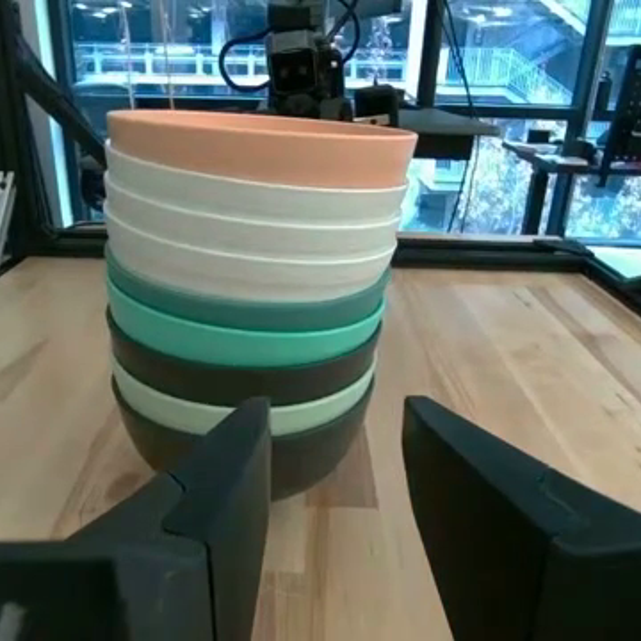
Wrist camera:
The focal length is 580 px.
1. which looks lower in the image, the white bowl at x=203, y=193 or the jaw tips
the jaw tips
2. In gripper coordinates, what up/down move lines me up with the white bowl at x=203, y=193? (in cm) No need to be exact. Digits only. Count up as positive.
2
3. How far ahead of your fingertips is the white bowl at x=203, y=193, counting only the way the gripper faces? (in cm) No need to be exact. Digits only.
14
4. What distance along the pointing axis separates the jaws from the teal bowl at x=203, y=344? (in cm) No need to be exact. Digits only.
14
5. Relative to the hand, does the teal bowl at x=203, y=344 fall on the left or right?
left
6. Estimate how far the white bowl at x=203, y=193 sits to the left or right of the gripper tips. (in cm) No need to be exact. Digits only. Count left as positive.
4
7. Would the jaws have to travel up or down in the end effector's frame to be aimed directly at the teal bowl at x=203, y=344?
down
